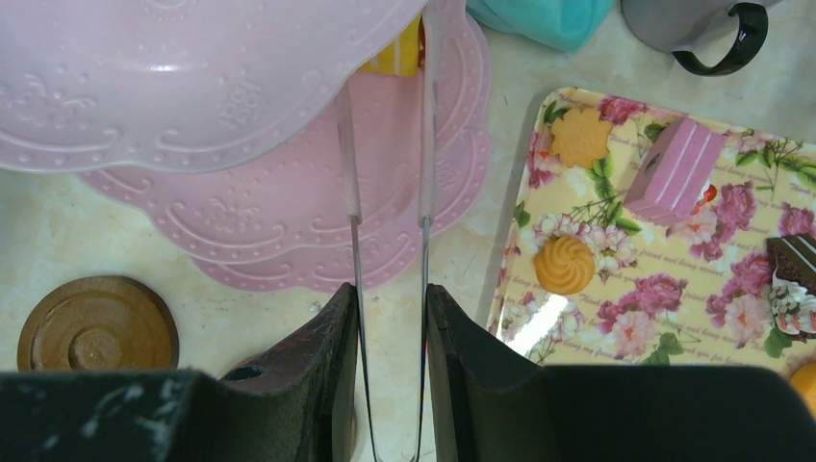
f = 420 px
If the gripper closed right now aiming at the pink cake seen at (670,183), on which side of the gripper, from the camera's view, would the pink cake seen at (670,183) be left behind, right or left? Right
If someone looks at a mirrored copy of this photo, which side, right or left, should they search for the pink cake seen at (670,183)? Left
